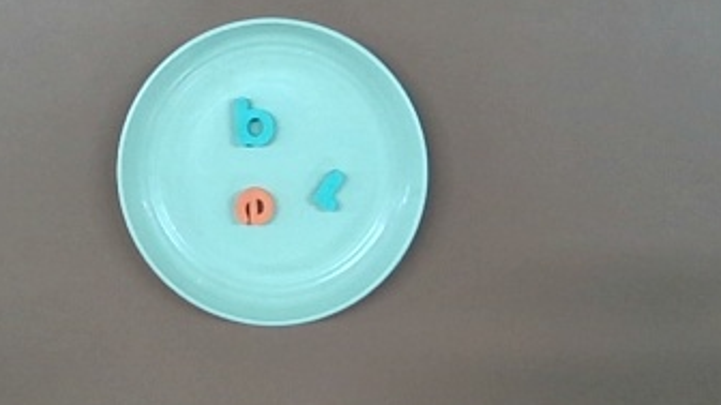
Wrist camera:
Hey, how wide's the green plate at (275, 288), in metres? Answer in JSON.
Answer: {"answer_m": 0.199}
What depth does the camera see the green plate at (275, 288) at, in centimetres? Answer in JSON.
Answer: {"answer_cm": 55.6}
